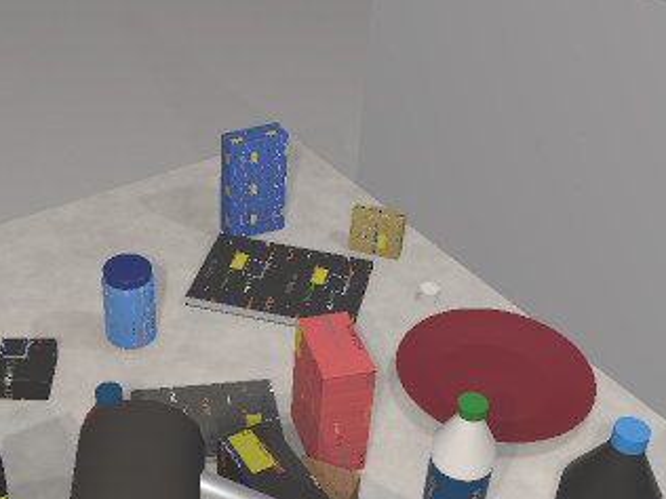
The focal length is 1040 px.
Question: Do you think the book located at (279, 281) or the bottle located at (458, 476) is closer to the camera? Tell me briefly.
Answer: Closer: the bottle

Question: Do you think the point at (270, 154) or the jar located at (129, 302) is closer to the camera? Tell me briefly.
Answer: Closer: the jar located at (129, 302)

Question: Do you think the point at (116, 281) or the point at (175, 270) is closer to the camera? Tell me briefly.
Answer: Closer: the point at (116, 281)

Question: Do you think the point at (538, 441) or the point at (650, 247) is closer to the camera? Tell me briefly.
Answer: Closer: the point at (538, 441)

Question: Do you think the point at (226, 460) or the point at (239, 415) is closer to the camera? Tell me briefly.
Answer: Closer: the point at (226, 460)

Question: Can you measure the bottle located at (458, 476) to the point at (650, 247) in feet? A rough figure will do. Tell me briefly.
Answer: 2 feet

